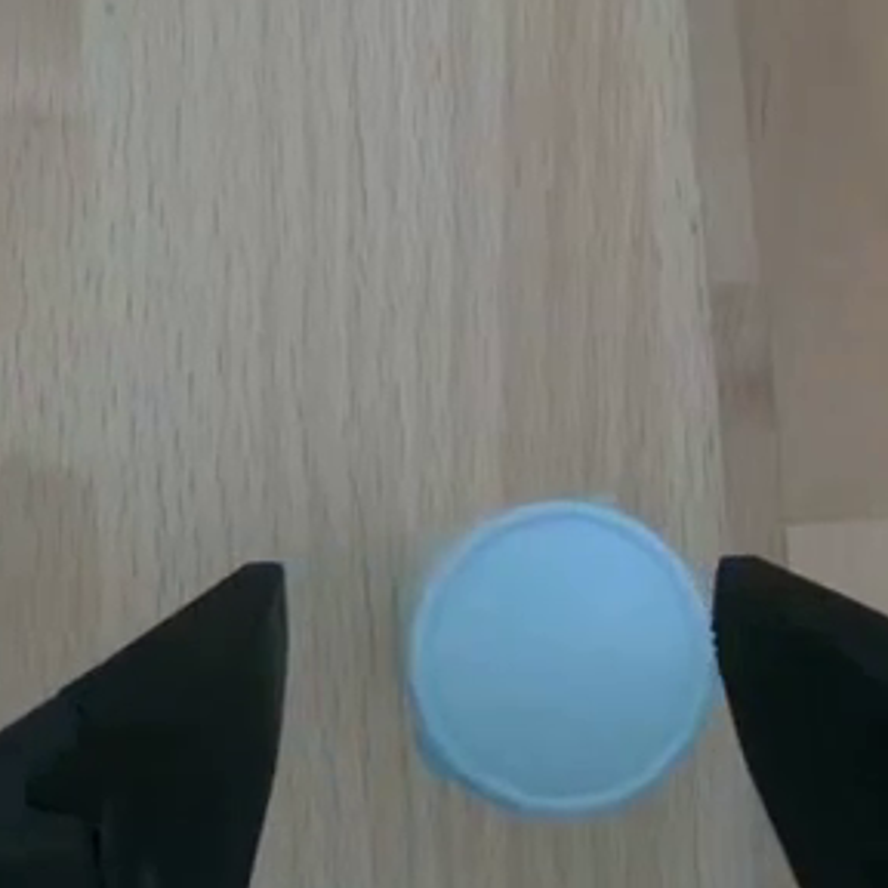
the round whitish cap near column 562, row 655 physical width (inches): 1
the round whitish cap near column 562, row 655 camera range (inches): 3
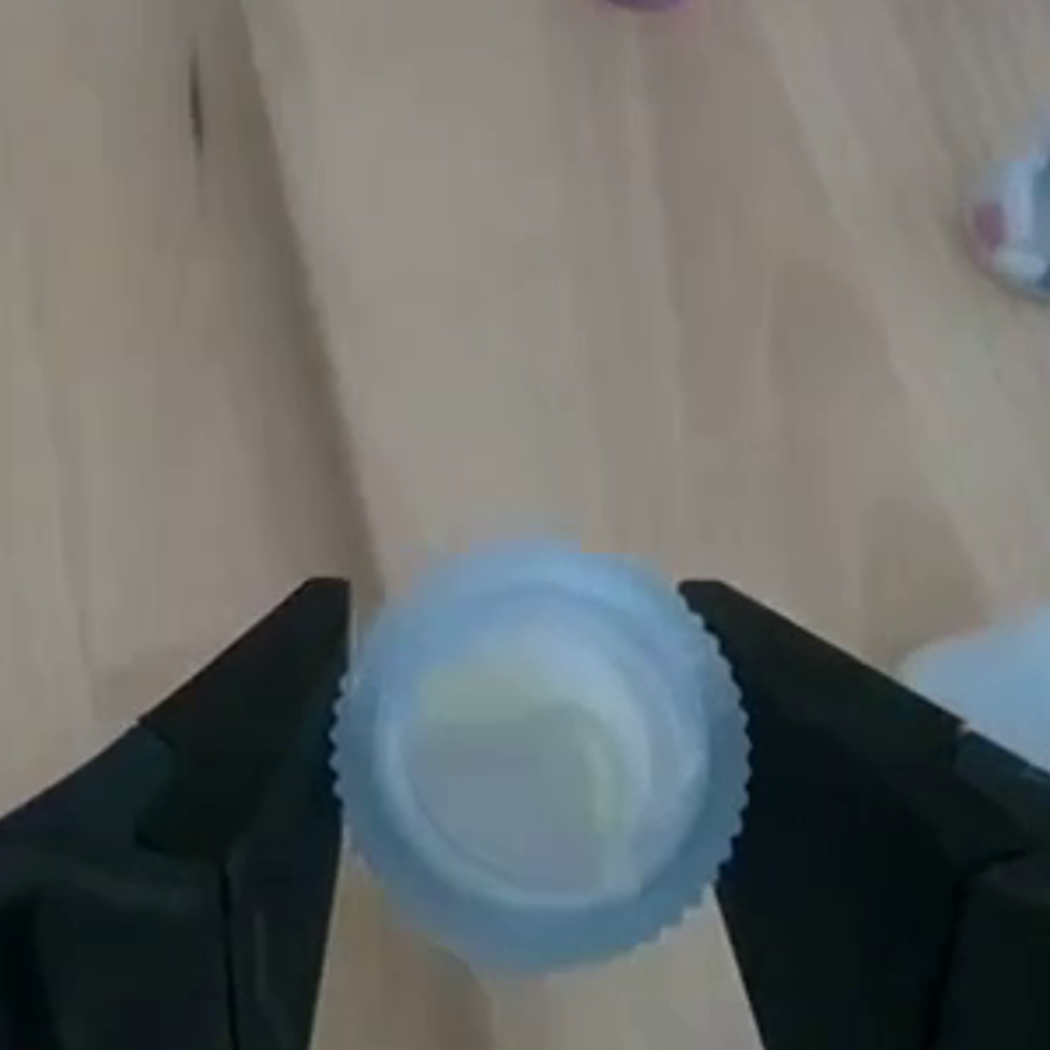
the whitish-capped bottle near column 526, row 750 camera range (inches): 3
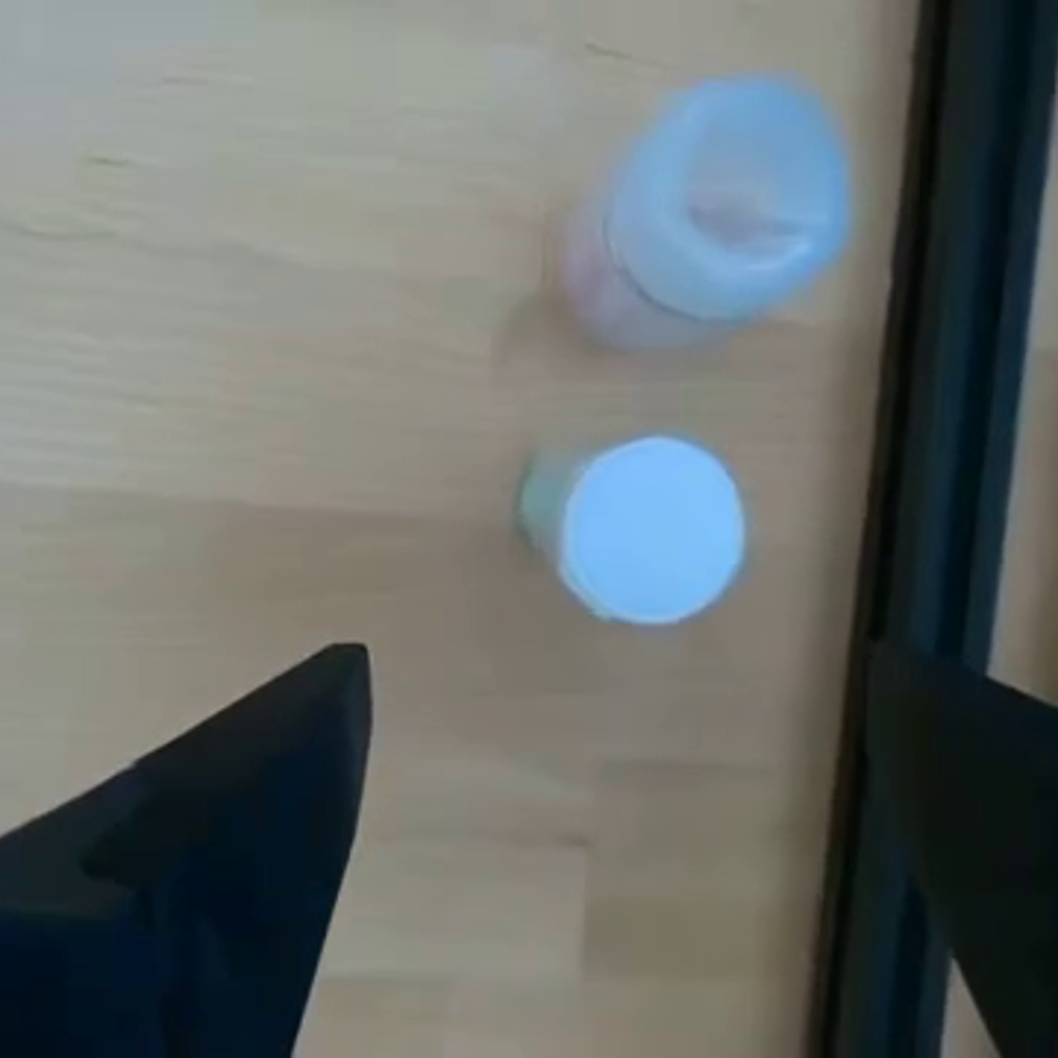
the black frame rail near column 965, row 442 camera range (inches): 7
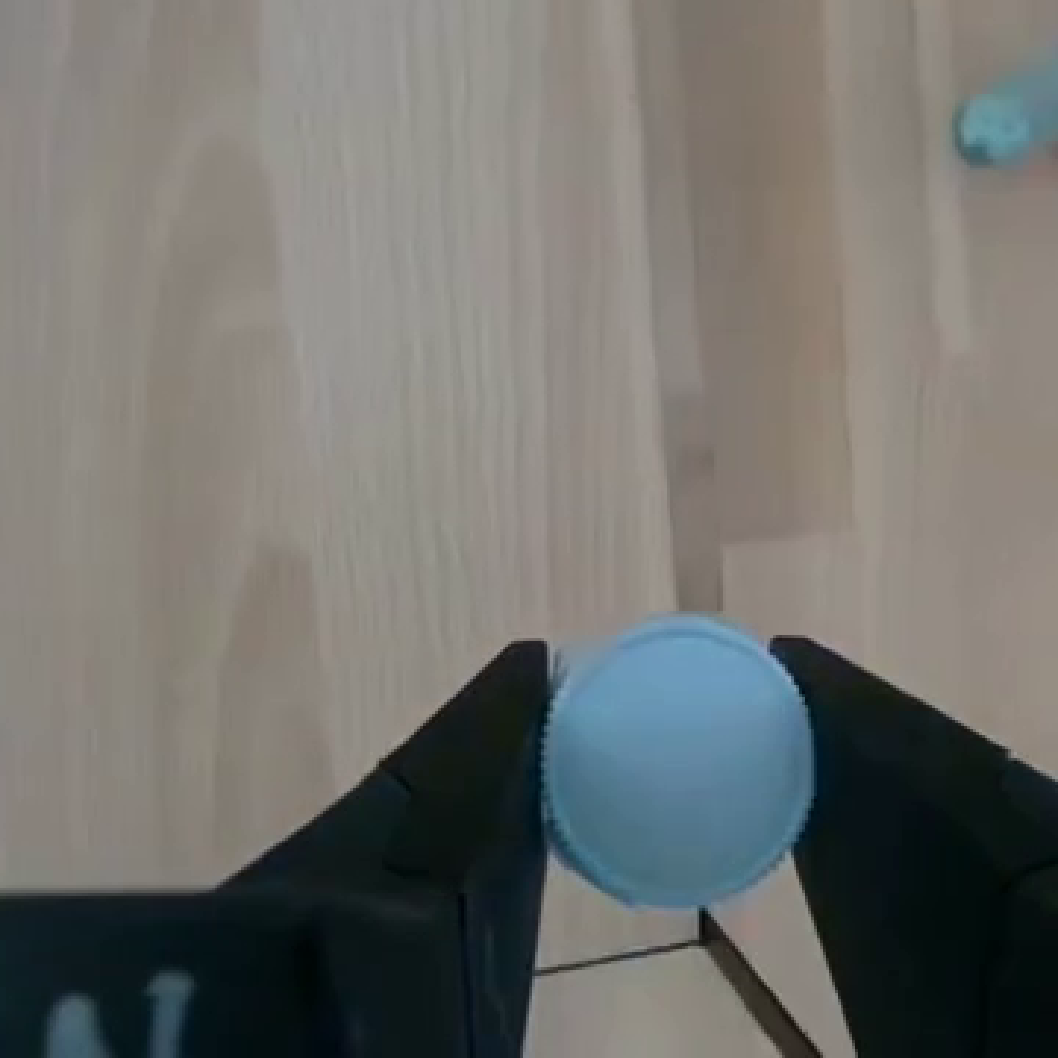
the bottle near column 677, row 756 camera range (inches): 3
